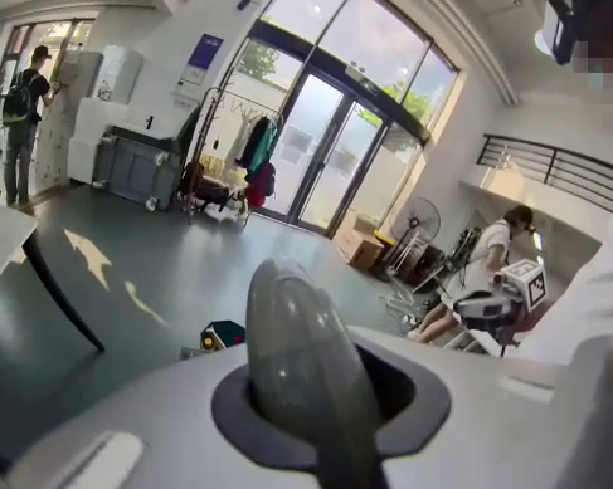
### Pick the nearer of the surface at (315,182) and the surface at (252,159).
The surface at (252,159).

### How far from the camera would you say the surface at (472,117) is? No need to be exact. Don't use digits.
Eight feet.

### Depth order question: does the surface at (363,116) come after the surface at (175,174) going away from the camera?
Yes.

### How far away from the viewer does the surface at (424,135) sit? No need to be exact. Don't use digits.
Nine feet.

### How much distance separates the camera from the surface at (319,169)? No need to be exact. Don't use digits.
Nine feet.

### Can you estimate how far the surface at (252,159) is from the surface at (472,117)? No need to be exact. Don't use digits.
Thirteen feet.

